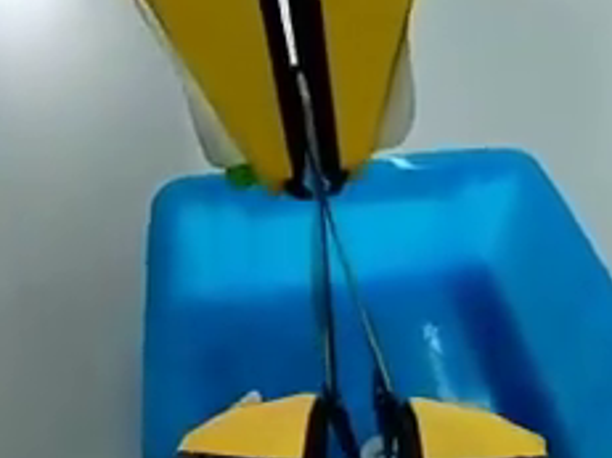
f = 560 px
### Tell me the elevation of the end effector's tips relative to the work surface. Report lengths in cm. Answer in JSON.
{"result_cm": 3.7}

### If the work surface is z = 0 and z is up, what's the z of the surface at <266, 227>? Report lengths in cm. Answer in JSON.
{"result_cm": 3.5}

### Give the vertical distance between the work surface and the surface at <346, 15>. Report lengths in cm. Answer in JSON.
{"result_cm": 13.2}

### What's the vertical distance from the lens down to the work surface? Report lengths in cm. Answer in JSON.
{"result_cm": 16.2}

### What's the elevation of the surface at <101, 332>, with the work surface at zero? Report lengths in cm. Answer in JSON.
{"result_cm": 0.0}

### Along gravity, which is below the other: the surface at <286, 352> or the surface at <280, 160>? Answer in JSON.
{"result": "surface at <286, 352>"}

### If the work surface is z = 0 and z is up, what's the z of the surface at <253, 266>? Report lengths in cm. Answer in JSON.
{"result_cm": 1.9}

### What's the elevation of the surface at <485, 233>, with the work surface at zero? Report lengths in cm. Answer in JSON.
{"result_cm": 2.2}

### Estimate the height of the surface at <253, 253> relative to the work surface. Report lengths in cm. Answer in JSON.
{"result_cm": 2.5}

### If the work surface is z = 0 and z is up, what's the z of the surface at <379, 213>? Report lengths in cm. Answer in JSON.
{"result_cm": 3.4}

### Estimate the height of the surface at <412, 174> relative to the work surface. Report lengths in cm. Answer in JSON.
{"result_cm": 4.8}

